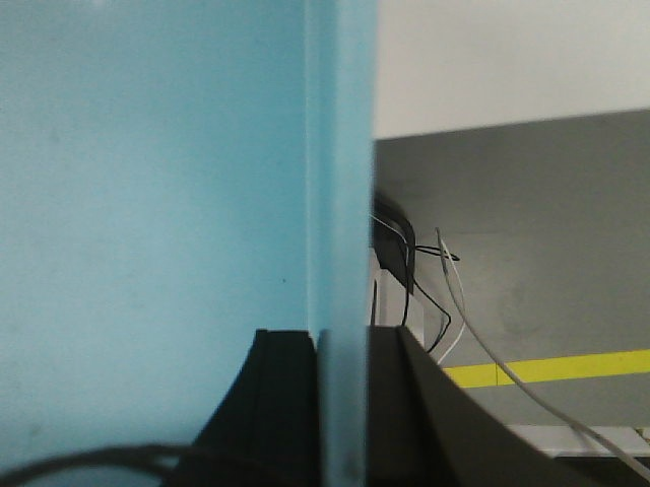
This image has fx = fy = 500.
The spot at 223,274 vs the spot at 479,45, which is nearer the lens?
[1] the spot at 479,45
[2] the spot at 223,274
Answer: [2]
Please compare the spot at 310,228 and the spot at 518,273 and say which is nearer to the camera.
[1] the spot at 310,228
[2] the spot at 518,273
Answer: [1]
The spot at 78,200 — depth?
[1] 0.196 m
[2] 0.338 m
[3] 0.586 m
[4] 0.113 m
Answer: [1]
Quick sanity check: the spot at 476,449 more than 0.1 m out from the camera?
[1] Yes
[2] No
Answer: [2]
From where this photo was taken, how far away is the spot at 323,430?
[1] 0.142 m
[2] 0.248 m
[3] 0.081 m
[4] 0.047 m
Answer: [3]
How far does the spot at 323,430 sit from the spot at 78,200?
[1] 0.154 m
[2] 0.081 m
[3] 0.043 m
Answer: [1]
